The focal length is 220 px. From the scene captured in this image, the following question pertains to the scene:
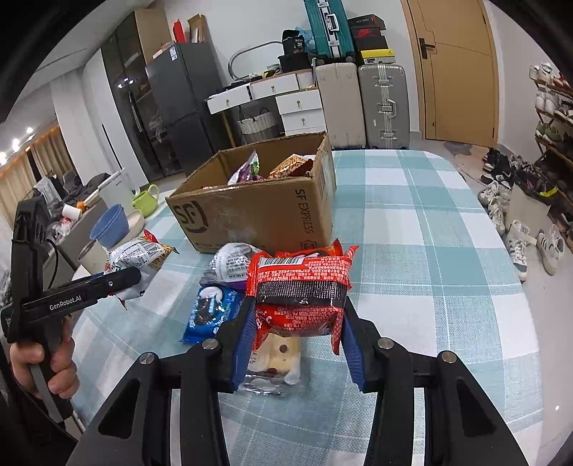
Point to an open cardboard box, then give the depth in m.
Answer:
(258, 215), 0.249 m

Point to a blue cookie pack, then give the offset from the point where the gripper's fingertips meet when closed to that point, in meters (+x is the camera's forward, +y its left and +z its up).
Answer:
[211,312], offset (0.088, 0.092, -0.032)

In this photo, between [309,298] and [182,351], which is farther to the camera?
[182,351]

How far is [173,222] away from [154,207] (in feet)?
1.711

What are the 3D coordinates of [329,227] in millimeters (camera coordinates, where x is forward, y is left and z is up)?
(283, -42, 27)

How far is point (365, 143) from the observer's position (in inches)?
65.99

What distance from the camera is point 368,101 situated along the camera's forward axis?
139.1 centimetres

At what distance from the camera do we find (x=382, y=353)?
0.222ft

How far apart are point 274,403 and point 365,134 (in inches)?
76.42

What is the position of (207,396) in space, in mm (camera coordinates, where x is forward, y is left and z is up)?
(48, 26, -42)

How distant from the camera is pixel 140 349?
0.214 meters

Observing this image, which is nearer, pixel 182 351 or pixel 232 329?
pixel 232 329

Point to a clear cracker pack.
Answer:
(272, 365)

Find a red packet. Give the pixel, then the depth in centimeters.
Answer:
(301, 283), 10.8 centimeters

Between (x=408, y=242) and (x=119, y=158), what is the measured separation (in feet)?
12.498

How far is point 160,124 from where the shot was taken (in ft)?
6.387

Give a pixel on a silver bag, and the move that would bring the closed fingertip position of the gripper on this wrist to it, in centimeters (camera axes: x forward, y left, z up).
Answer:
(229, 265), offset (9.4, 7.2, 1.9)

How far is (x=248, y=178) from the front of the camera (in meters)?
0.280

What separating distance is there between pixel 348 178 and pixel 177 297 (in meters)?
0.380

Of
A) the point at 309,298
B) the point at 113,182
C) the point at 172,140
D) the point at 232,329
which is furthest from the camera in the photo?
the point at 172,140

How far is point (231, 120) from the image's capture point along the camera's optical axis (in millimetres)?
1947

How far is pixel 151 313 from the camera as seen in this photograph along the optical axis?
25.8 cm
